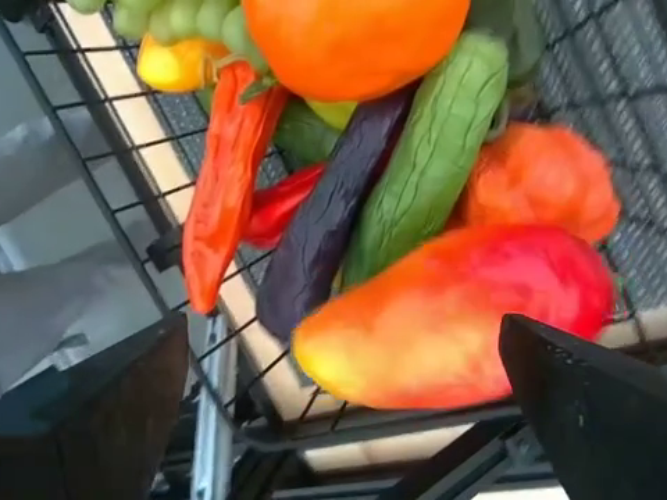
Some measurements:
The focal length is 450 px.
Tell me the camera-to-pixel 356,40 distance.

0.137 m.

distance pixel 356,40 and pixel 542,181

0.095 m.

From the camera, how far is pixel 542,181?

0.181 m.

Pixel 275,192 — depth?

0.239 m.

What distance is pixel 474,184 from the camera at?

0.189 m.

